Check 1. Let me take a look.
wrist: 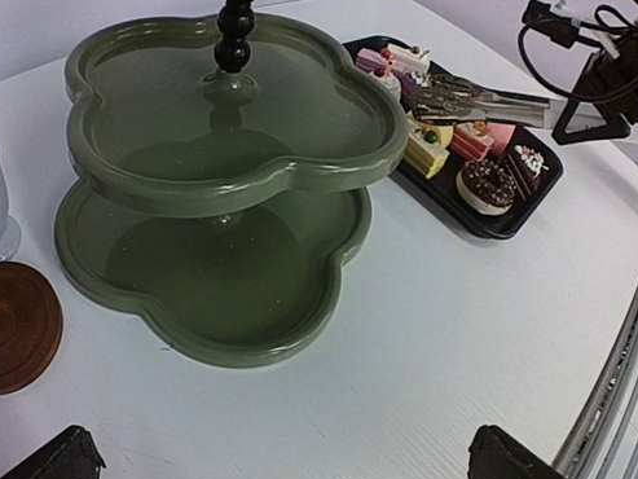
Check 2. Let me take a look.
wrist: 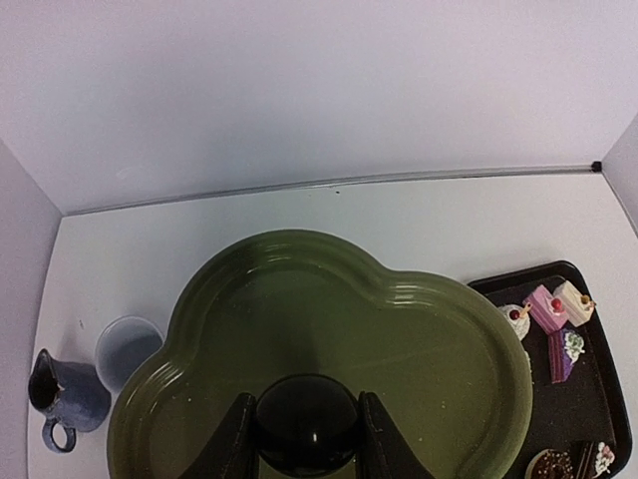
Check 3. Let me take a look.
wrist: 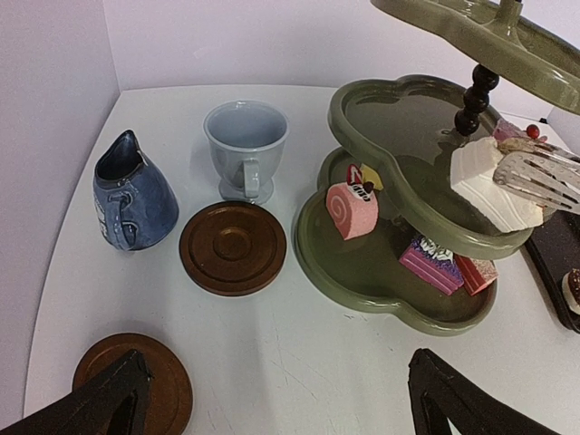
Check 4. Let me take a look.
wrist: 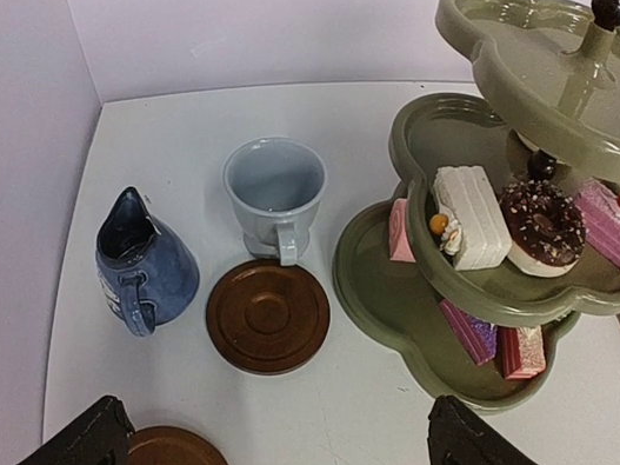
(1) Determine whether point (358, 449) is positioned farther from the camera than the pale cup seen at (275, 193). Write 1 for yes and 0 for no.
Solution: 0
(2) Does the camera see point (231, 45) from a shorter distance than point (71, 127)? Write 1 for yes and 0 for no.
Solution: 0
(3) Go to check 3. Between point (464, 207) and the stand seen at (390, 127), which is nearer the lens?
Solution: point (464, 207)
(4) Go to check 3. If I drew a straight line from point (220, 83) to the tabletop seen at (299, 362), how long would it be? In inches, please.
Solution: approx. 19.5 inches
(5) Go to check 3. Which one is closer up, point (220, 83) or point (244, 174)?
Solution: point (244, 174)
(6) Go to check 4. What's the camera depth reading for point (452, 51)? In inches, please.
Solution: approx. 22.5 inches
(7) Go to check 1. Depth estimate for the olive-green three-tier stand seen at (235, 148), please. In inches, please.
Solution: approx. 9.5 inches
